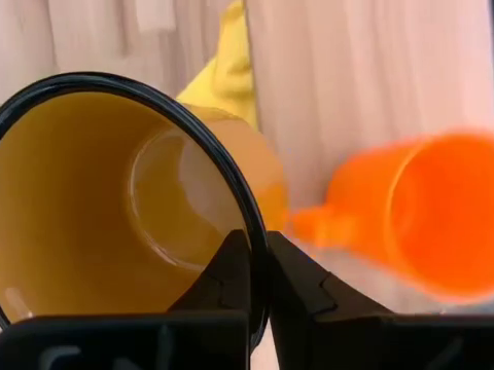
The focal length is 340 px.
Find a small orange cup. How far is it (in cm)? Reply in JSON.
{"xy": [433, 209], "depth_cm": 23.1}
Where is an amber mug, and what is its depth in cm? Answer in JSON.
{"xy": [117, 183], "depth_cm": 15.9}
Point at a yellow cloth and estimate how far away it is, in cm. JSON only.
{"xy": [220, 88], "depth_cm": 36.0}
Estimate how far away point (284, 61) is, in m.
0.250
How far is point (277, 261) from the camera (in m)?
0.086
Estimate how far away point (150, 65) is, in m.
0.381
